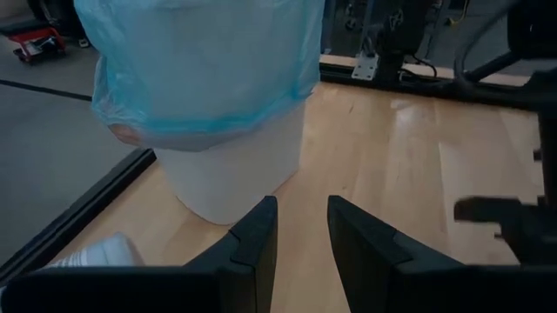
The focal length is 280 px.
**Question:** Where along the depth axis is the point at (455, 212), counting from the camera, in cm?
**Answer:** ~26.5 cm

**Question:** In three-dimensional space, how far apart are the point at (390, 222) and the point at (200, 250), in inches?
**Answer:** ~10.0 in

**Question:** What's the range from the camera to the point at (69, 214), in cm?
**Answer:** ~38.1 cm

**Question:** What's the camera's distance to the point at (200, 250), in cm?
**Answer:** ~35.4 cm

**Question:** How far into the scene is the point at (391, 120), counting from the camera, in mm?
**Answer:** ~574 mm

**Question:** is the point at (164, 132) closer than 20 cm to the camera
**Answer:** no

